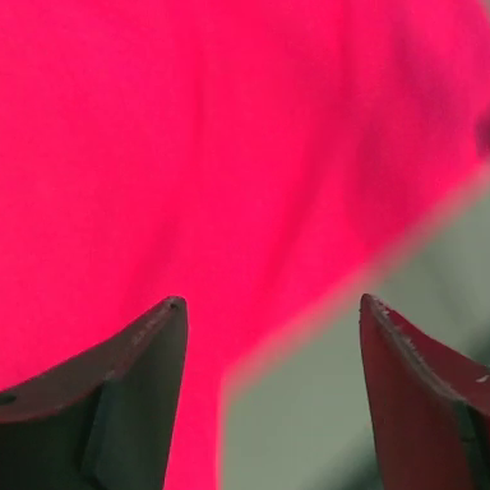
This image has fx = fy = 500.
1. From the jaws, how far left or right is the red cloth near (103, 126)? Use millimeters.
Roughly 121 mm left for the red cloth near (103, 126).
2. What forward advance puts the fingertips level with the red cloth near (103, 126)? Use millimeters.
The red cloth near (103, 126): 211 mm.
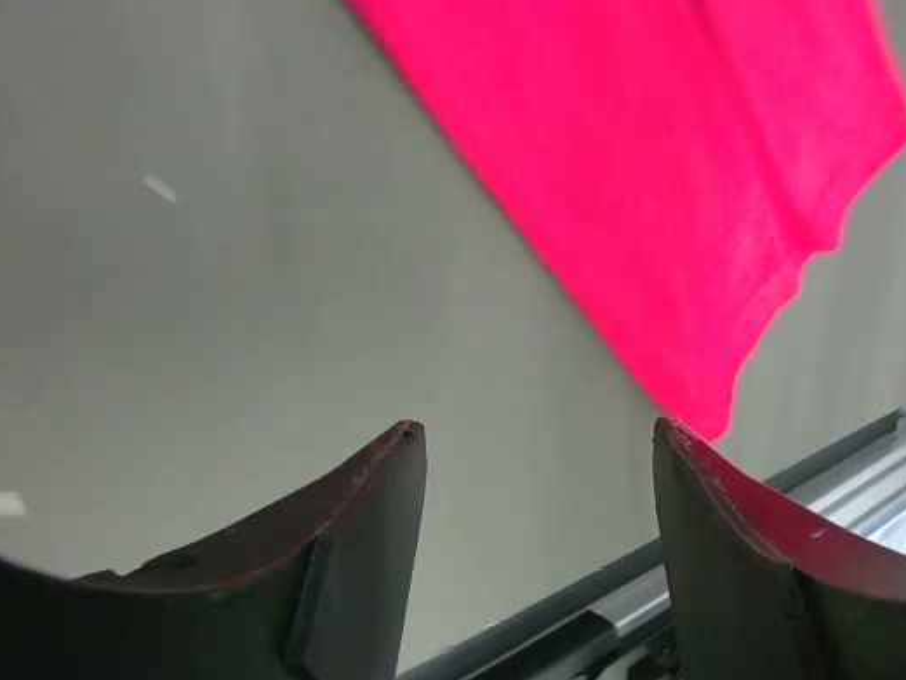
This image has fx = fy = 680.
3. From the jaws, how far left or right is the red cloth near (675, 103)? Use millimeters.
Roughly 57 mm right for the red cloth near (675, 103).
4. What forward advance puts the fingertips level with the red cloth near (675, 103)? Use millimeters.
The red cloth near (675, 103): 180 mm.
